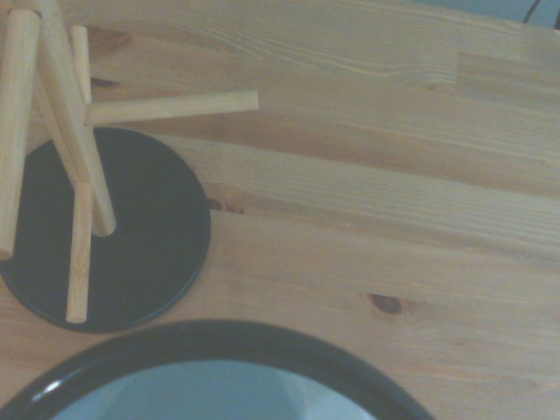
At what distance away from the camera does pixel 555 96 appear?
0.601m

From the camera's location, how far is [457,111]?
1.915 ft

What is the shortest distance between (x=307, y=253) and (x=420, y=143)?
14.0cm

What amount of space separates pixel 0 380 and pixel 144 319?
0.105 metres

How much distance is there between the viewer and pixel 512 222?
1.837ft

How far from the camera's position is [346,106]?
57.1 centimetres

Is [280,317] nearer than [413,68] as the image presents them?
Yes

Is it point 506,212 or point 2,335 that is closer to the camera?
point 2,335

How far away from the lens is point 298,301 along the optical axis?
516 mm

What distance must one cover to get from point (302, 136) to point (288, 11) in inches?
4.69

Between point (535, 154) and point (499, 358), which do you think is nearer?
point (499, 358)

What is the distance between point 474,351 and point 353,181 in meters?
0.163

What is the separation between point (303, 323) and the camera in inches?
20.15

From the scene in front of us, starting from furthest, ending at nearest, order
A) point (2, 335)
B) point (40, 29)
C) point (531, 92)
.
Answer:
point (531, 92) → point (2, 335) → point (40, 29)

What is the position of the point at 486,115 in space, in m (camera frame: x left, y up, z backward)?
(-0.180, 0.082, -0.586)

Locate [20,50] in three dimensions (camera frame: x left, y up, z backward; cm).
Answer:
(8.1, 5.0, -21.2)

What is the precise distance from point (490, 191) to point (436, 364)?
0.505 feet

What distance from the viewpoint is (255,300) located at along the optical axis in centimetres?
51.2

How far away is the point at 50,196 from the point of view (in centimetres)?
50.2

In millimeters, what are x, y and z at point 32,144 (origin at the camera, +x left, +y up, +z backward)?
(193, 51, -525)

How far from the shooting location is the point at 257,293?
514 mm

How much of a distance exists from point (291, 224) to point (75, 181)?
0.659 ft

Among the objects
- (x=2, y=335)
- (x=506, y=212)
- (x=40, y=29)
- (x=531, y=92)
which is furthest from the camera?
(x=531, y=92)
